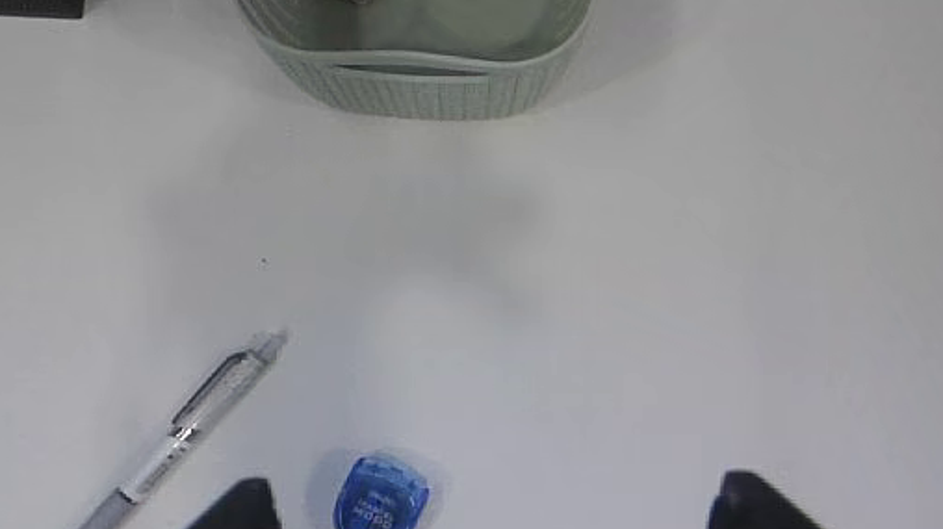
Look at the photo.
**Along the approach direction, how far must the gripper still advance to reach the grey pen at column 244, row 368?
(1) 0.094 m (2) 0.134 m (3) 0.273 m (4) 0.191 m**
3

**In this wrist-cam shot, is the grey pen at column 244, row 368 on the left or the right side of the fingers?
(1) left (2) right**
1

**gripper pushed 0.5 m where it points... still short of the blue pencil sharpener at column 385, row 492?
(1) No (2) Yes**
1

